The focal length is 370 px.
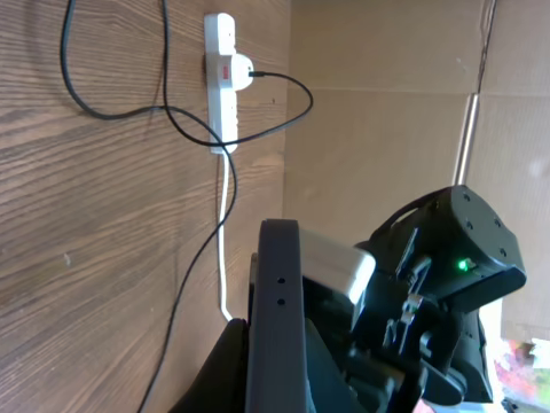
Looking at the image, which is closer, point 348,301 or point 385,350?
point 348,301

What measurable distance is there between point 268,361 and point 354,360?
13.9 cm

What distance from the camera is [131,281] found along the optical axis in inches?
17.23

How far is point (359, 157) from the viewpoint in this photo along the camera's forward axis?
958mm

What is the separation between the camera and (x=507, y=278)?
23.0cm

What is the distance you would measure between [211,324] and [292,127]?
551 millimetres

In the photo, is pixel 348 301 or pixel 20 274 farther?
pixel 20 274

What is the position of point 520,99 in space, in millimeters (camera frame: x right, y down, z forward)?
(532, -232, 823)

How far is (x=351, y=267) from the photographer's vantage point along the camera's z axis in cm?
16.1

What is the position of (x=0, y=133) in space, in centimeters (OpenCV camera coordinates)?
(-20.6, -5.5, 26.9)

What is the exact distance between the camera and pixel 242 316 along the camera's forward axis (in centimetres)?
82.5

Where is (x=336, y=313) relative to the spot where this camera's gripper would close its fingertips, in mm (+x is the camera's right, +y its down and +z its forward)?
(34, 17, 82)

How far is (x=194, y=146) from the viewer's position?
21.48 inches

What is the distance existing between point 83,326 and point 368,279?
329 millimetres

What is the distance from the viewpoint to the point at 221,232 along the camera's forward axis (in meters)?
0.671

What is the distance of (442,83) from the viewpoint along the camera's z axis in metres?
0.861

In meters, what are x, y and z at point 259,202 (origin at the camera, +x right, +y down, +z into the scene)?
(-0.036, -0.009, 0.855)

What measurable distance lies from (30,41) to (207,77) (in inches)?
11.65

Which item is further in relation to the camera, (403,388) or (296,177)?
(296,177)

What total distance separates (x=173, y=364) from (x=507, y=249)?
0.488 metres

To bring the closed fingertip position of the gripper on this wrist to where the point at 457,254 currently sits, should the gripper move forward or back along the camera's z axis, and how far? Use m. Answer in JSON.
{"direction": "forward", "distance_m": 0.126}

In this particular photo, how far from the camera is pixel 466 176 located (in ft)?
2.931

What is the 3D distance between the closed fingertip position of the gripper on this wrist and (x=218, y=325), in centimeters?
64.7

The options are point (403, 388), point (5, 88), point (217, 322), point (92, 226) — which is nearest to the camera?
point (403, 388)

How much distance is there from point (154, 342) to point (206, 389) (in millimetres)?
487

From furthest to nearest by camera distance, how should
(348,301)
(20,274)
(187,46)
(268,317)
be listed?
(187,46) → (20,274) → (348,301) → (268,317)

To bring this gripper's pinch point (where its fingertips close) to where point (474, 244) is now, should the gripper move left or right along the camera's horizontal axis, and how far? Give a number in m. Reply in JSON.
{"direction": "right", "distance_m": 0.118}
